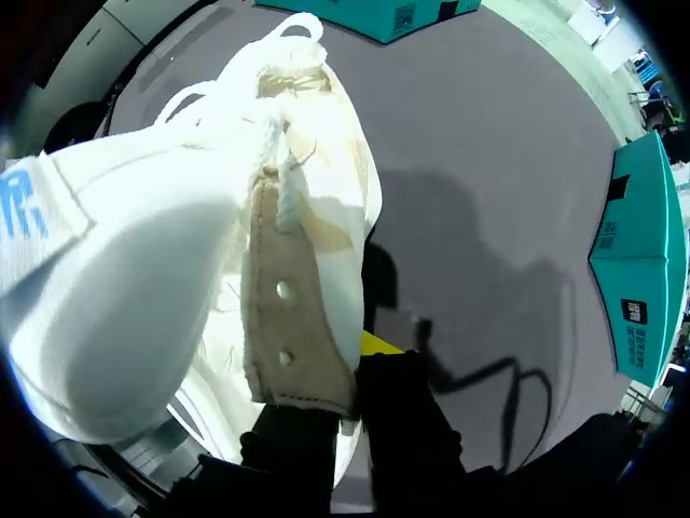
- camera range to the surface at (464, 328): 19.3 cm
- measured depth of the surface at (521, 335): 18.6 cm
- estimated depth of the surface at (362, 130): 21.0 cm
